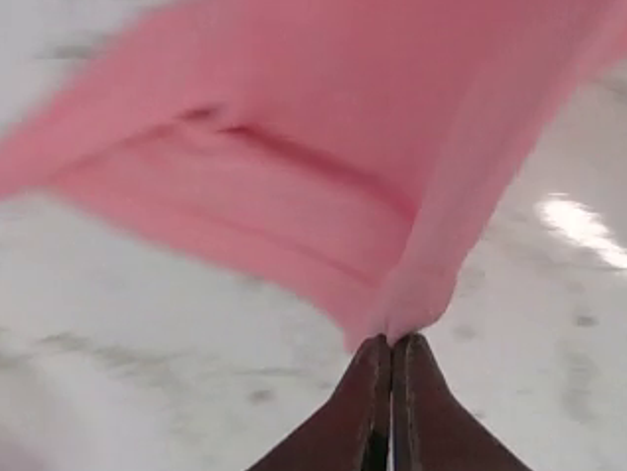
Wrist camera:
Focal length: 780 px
Q1. Estimate the distance from the camera to the point at (606, 69).
A1. About 0.310m.

Q2. Estimate the distance from the camera to the point at (626, 450).
A2. About 0.340m.

Q3. Estimate the distance from the camera to the point at (160, 458).
A3. About 0.457m.

Q4. Estimate the distance from the camera to the point at (142, 200).
A4. About 0.407m.

Q5. Estimate the distance from the camera to the point at (50, 399).
A5. About 0.483m.

Q6. Estimate the distance from the camera to the point at (107, 44).
A6. About 0.407m.

Q7. Tell me how far into the scene the point at (334, 298) sits, measured from the camera.
A7. About 0.380m.

